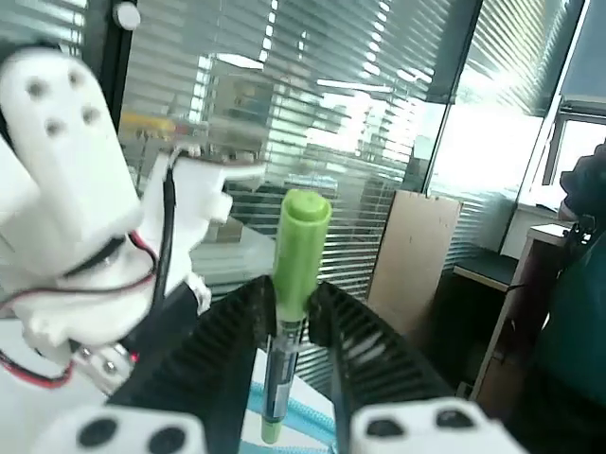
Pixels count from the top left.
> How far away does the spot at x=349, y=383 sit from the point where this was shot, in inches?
3 inches
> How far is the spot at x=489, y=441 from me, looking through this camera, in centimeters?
7 centimeters
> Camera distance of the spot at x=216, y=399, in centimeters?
8 centimeters
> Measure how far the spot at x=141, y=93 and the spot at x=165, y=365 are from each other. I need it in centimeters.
69 centimeters
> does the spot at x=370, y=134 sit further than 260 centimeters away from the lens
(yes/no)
no
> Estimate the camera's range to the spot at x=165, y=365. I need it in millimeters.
92 millimeters
